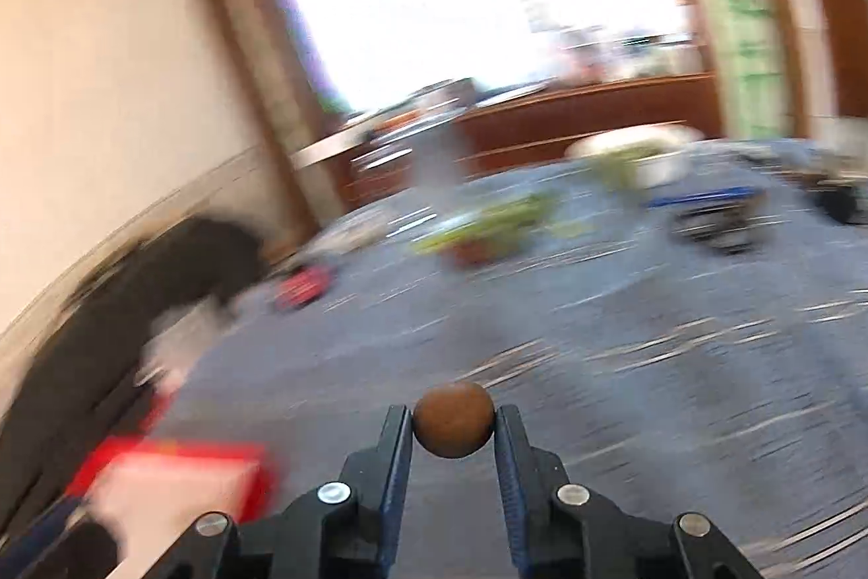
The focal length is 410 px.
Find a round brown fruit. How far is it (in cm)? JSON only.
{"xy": [454, 418], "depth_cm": 11.1}
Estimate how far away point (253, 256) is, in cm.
126.8
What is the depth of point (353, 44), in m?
1.153
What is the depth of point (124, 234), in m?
1.048
